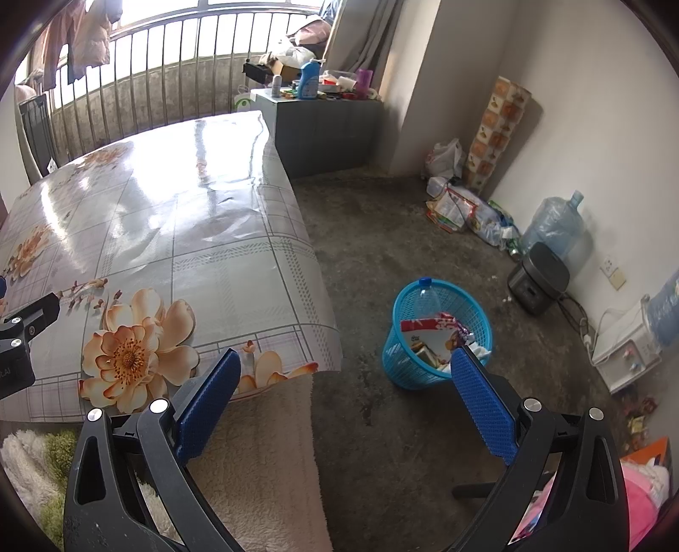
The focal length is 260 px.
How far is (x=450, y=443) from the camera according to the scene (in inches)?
21.88

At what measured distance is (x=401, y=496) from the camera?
0.455 m

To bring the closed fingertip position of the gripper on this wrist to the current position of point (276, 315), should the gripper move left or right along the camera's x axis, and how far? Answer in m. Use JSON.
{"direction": "left", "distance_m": 0.055}

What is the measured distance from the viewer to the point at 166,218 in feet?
0.775

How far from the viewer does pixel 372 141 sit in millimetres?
1339

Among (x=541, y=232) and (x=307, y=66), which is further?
(x=541, y=232)

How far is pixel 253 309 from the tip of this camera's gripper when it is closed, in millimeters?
97

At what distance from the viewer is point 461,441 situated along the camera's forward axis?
1.836 ft

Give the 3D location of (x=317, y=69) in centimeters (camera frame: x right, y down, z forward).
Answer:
(-12.1, -86.0, 80.6)

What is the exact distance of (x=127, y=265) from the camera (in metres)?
0.189

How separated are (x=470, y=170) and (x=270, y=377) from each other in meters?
1.541

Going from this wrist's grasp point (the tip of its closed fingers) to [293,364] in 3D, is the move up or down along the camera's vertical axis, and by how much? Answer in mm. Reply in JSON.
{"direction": "down", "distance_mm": 22}

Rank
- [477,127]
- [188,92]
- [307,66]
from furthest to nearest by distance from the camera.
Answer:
[188,92] → [477,127] → [307,66]

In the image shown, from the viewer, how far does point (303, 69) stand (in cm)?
79.0

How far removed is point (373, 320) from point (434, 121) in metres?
1.134

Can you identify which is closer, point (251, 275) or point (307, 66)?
point (251, 275)

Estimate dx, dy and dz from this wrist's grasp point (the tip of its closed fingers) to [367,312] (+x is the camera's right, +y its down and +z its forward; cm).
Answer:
(5.9, 6.3, 64.9)

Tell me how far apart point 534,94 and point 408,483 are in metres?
1.797

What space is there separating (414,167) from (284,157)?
76.3 centimetres

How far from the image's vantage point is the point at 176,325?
16.5 cm

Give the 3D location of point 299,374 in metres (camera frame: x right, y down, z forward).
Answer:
(-0.033, 0.065, 0.168)

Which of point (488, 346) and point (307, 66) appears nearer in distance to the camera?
point (488, 346)

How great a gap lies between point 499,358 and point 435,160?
41.95 inches

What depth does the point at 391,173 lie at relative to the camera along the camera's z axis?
4.480ft

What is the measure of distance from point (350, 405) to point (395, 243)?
2.100 ft

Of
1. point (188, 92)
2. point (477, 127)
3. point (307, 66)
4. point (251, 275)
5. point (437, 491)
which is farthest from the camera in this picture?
point (188, 92)

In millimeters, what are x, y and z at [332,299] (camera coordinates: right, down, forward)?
(-43, 61, 782)
